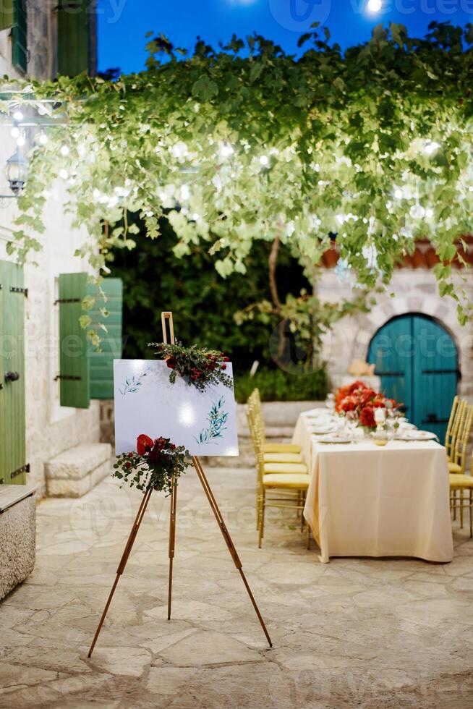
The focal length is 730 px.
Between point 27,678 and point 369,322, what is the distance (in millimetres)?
6603

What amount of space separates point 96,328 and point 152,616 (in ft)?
13.5

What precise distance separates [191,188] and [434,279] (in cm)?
446

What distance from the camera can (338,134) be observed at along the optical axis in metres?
4.66

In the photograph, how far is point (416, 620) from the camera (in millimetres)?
3957

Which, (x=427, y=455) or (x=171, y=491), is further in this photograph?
(x=427, y=455)

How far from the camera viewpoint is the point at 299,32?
4262 mm

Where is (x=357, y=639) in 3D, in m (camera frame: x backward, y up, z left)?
(-3.69, -1.45, -0.62)

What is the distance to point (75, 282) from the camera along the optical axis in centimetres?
700

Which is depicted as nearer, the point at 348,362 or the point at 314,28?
the point at 314,28

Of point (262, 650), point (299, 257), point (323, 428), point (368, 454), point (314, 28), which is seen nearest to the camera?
point (262, 650)

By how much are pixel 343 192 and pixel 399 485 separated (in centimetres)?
224

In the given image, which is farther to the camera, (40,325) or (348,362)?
(348,362)

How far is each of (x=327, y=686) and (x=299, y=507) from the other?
2.30 meters

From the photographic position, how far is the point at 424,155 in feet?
16.6

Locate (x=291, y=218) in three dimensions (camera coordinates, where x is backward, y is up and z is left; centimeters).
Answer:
(-470, 88, -36)

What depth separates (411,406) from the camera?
9.11m

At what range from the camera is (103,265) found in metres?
4.70

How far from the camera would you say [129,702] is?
301 cm

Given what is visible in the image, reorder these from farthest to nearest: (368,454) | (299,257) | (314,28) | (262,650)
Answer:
1. (299,257)
2. (368,454)
3. (314,28)
4. (262,650)

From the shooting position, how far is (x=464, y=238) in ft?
30.9

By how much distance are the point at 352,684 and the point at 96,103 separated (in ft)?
11.5

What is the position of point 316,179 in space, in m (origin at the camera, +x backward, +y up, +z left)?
(-4.49, 1.08, -0.49)
